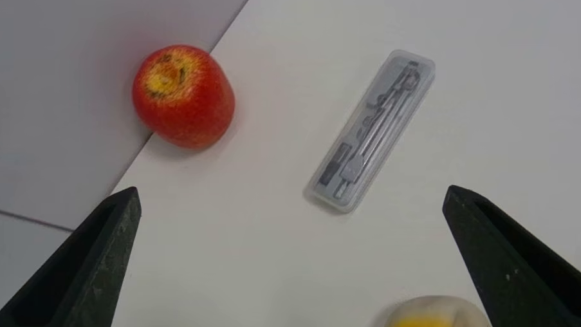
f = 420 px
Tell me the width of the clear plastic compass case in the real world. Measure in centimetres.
3.8
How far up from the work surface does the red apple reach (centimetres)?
7.4
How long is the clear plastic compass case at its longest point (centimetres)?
13.3
